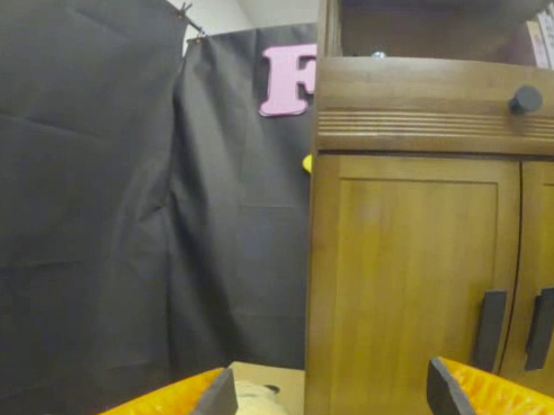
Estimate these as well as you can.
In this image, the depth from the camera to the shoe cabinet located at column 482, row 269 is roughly 41.3 cm.
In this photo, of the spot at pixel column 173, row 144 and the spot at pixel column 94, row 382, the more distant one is the spot at pixel column 173, row 144.
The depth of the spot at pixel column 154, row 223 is 122.4 cm.
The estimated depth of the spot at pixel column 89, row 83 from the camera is 101.0 cm.
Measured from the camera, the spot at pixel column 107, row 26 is 104.9 cm away.
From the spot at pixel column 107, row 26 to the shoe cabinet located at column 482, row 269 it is 138.1 cm.
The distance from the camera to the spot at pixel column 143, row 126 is 122.2 cm.
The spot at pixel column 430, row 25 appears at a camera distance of 79.7 cm.
